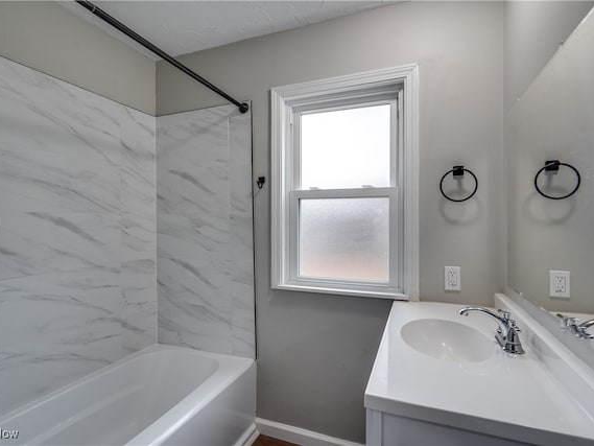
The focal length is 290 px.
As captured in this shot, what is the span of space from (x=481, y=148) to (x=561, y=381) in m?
1.08

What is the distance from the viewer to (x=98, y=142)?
6.01 feet

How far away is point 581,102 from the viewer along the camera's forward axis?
80 centimetres

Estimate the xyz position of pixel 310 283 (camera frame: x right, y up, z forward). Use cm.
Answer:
(9, -39, 186)

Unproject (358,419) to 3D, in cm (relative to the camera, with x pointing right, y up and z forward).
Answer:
(36, -114, 170)

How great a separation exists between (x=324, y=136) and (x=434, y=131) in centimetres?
66

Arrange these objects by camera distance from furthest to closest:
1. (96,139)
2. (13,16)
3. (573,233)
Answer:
(96,139) → (13,16) → (573,233)

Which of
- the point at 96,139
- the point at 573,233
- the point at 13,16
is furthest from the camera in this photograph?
the point at 96,139

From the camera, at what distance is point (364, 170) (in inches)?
70.9

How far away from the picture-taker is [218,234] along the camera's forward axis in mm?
2038

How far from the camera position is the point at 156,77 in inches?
87.8

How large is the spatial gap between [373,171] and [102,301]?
1.88m

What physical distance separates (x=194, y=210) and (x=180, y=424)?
1.29 meters

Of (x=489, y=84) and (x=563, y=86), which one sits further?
(x=489, y=84)

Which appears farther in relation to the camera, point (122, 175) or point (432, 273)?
point (122, 175)

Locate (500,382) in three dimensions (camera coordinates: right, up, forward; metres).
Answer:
(0.57, -0.45, 0.82)

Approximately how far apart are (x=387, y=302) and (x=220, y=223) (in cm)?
120

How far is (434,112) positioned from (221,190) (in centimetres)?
138

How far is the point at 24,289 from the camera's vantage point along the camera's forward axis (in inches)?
57.9

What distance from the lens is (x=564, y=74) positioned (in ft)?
2.96

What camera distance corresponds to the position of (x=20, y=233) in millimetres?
1459

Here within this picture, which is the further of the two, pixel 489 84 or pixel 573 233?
pixel 489 84

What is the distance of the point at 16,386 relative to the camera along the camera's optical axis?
1438 millimetres
